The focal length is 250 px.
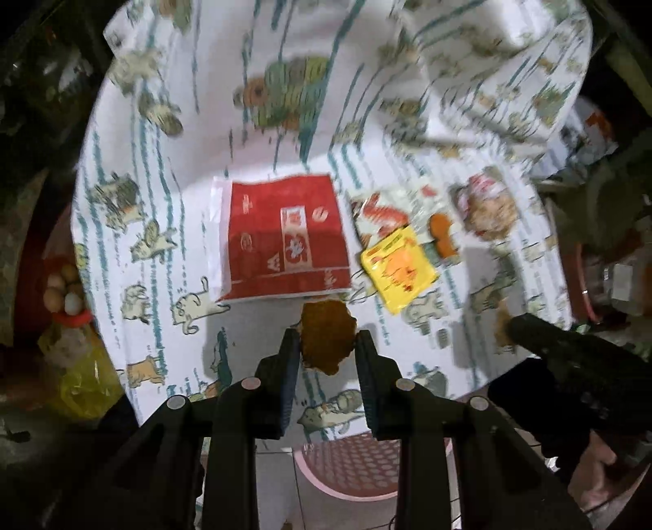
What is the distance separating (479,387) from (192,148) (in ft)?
1.069

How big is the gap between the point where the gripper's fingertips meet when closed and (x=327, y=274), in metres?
0.065

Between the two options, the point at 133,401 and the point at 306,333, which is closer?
the point at 306,333

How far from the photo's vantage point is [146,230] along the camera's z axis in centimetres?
19.0

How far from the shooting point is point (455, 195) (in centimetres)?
24.9

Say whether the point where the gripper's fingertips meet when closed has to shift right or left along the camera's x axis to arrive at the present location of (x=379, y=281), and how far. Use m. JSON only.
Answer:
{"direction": "right", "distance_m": 0.044}

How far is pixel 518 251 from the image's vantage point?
24.2 cm

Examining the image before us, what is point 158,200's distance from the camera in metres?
0.191

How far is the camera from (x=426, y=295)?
20.8 cm

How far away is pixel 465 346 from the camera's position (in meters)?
0.199

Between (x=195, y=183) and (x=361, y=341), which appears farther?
(x=195, y=183)

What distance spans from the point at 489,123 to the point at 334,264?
0.320 meters

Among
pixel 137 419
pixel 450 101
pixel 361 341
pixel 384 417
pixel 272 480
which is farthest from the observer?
pixel 272 480

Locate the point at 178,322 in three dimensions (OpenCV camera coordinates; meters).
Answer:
(-0.117, 0.040, 0.174)

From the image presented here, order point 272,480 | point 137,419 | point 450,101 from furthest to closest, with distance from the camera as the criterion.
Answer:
1. point 272,480
2. point 450,101
3. point 137,419

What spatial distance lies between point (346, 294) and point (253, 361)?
89mm

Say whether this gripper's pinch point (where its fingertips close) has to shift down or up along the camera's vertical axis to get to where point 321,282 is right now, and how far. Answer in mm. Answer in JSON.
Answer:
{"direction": "up", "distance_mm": 27}

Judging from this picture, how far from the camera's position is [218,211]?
20.2cm

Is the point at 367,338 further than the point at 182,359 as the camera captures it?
No

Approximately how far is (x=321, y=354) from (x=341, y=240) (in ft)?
0.343

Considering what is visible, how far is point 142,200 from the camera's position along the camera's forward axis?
180 millimetres

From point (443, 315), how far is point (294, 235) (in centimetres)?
14.8

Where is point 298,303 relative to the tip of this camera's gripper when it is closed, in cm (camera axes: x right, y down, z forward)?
(-2.0, -1.0, 6.2)

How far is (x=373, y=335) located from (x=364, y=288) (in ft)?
0.129

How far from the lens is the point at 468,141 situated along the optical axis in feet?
0.821

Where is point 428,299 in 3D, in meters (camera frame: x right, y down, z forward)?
(0.092, 0.025, 0.207)

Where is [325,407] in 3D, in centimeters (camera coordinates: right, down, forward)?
(0.1, 10.3, 17.1)
